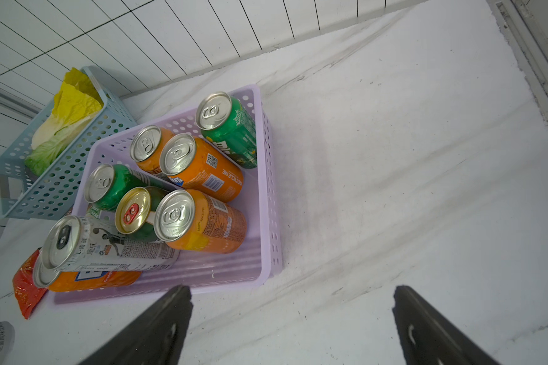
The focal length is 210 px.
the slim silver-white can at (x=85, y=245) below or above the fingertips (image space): above
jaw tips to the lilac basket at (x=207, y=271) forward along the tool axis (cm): 17
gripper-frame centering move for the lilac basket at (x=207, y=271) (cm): left 13 / down 18
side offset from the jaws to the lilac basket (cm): left 13
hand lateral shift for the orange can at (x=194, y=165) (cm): left 12
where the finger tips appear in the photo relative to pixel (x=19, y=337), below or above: above
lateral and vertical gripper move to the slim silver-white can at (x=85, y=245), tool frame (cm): left 23 / down 8
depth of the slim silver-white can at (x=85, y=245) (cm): 23
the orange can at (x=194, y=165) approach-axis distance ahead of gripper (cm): 17
